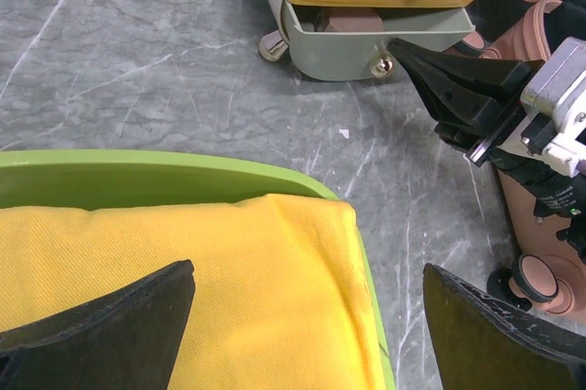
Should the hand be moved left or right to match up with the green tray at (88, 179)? left
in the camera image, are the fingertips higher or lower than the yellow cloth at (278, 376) higher
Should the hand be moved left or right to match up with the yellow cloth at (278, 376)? left
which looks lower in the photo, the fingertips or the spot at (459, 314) the spot at (459, 314)
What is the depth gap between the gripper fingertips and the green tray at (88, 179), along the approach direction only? 7.4 cm
